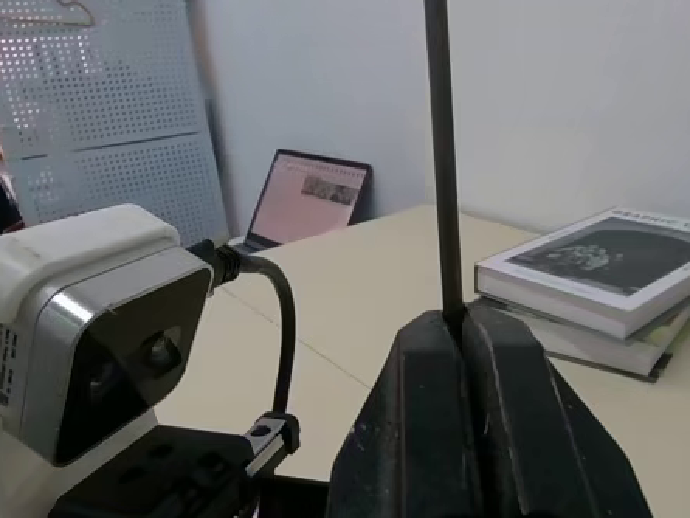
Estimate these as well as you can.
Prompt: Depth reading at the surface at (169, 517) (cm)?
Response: 13.3 cm.

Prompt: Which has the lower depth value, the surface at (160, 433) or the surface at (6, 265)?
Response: The surface at (6, 265).

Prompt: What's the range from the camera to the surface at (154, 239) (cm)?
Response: 14.9 cm.

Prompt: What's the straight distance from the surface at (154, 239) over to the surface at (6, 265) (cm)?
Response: 3.5 cm.

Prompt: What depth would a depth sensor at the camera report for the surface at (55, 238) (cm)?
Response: 13.0 cm.

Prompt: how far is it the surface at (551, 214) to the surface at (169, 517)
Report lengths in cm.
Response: 69.6 cm.

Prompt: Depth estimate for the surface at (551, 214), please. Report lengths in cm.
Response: 75.3 cm.

